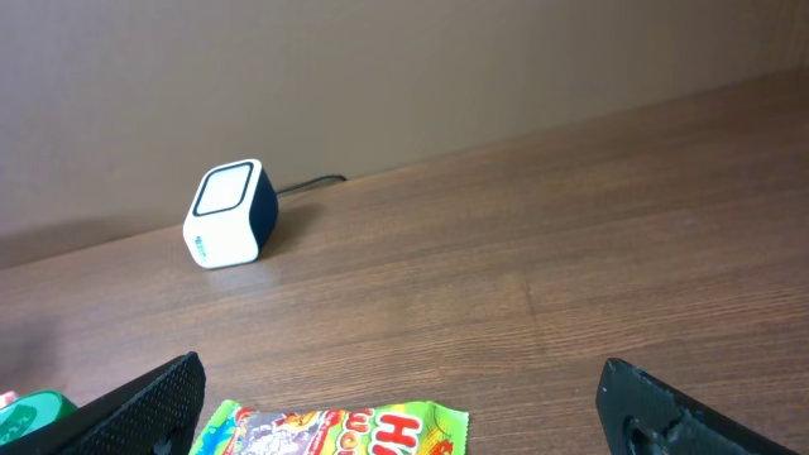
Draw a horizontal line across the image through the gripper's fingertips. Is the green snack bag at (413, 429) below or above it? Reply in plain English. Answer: The green snack bag at (413, 429) appears below the gripper's fingertips in the image.
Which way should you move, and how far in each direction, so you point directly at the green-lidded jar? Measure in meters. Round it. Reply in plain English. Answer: Move 0.21 meters to the left and 0.13 meters down.
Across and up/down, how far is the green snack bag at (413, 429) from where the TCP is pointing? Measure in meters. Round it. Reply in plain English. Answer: I'd say 0.01 meters to the right and 0.13 meters down.
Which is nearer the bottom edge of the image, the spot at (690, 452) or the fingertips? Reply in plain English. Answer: The spot at (690, 452) is nearer the bottom of the image than the fingertips.
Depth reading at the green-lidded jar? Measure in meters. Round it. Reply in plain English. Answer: 0.24 meters from the camera.
